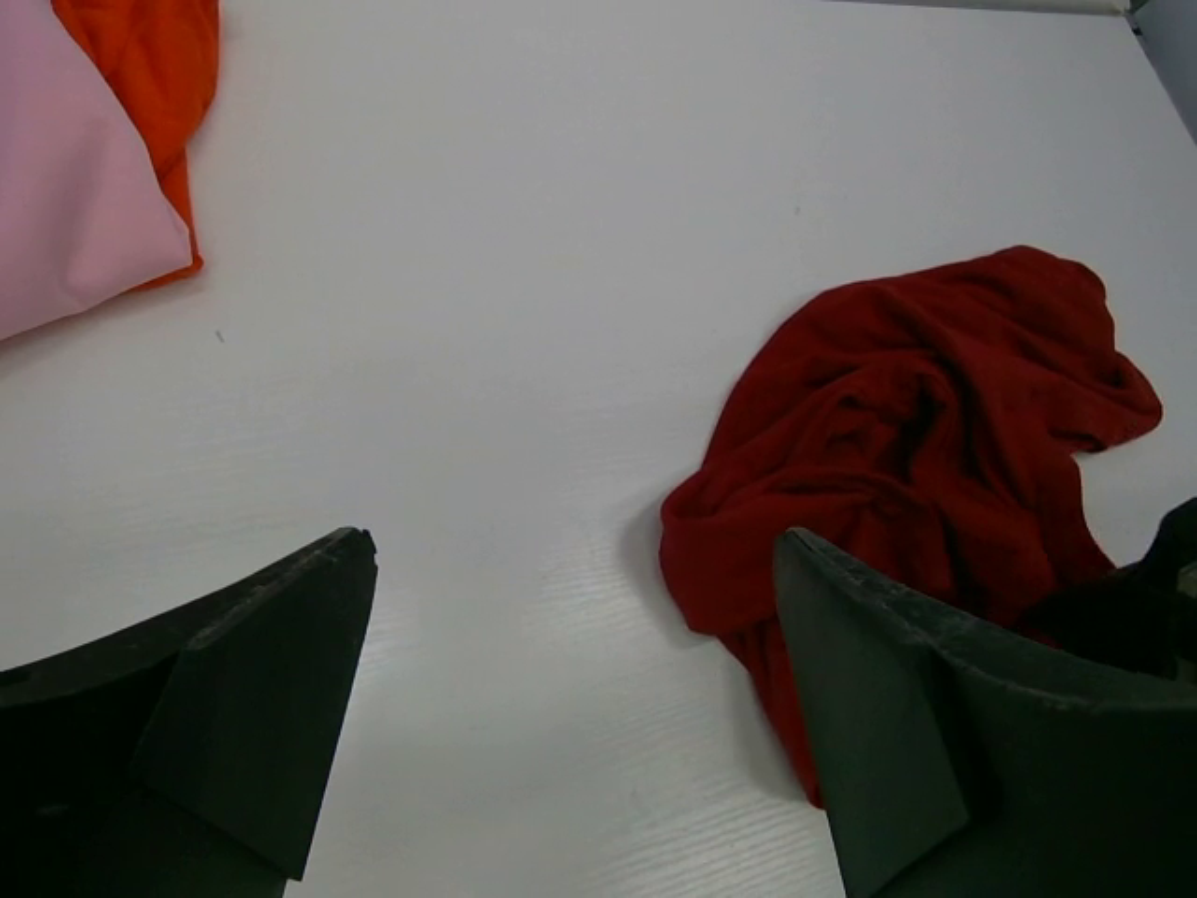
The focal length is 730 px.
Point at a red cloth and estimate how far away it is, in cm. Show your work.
Pixel: (911, 416)
Opposite edges: (784, 324), (1018, 619)
Span in the image = √((1018 - 784)² + (619 - 324)²) = 377 px
Real span ≈ 21.1 cm
Distance = focal length · real span / span in the image = 730 · 21.1 / 377 = 40.9 cm
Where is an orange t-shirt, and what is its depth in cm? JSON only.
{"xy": [156, 47], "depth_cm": 37.2}
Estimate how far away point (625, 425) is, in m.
0.403
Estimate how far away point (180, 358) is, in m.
0.347
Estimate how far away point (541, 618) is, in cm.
35.7
